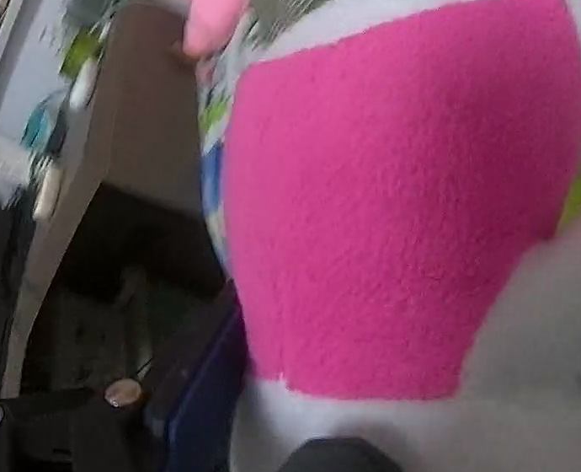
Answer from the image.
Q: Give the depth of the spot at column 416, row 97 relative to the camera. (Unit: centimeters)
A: 7.6 centimeters.
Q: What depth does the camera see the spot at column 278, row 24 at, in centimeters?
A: 54.2 centimeters.
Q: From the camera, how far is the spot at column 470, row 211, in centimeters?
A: 7.7 centimeters.
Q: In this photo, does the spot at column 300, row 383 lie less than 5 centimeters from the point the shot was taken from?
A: No.
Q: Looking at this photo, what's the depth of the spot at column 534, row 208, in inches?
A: 3.0 inches.
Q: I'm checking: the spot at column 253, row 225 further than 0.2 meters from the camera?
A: No.
